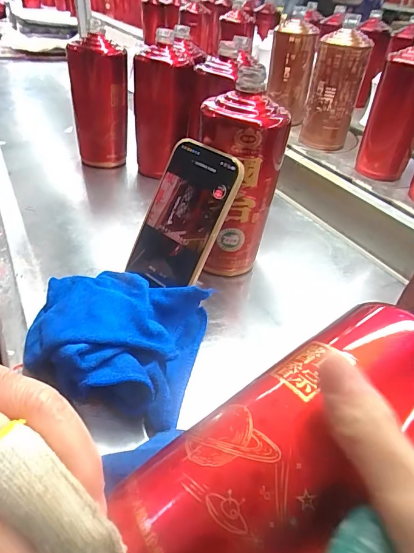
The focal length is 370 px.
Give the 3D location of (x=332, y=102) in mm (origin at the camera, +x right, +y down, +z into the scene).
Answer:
(204, -282, 606)

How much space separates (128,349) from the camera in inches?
10.78

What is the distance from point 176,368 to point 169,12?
3.498ft

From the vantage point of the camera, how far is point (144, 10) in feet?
3.538

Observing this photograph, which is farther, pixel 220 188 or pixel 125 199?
pixel 125 199

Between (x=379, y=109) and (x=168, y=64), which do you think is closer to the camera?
(x=168, y=64)

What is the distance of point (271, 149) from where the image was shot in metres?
0.334

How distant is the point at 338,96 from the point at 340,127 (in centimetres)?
5.0

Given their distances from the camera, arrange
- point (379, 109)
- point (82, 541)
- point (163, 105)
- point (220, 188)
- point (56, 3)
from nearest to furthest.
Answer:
point (82, 541) → point (220, 188) → point (379, 109) → point (163, 105) → point (56, 3)

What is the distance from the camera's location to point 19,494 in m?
0.115

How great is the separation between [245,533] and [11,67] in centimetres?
147.8

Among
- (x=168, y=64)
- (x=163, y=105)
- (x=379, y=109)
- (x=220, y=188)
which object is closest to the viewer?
(x=220, y=188)

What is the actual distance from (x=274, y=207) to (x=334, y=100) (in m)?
0.224

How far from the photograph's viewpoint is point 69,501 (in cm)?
12.1

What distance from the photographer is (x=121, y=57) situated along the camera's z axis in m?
0.512

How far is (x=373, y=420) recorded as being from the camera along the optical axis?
12.7 cm

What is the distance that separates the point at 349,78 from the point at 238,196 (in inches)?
15.23

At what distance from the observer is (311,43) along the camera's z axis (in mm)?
640

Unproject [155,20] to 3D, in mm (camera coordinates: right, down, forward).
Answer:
(-149, -743, 1086)

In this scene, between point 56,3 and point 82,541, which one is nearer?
point 82,541

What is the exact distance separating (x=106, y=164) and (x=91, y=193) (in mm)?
57

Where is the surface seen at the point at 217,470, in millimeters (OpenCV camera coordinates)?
(4, 74, 143)

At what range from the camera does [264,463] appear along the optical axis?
14.1 cm
